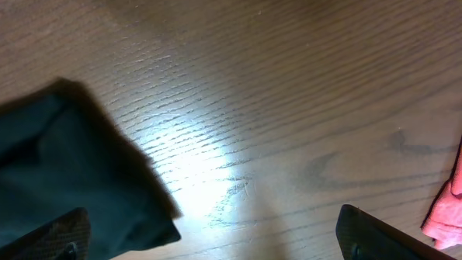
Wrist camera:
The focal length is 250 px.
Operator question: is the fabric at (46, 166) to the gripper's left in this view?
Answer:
yes
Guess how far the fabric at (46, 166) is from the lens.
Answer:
Approximately 8 inches.
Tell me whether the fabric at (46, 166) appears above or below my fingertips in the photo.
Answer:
Above.
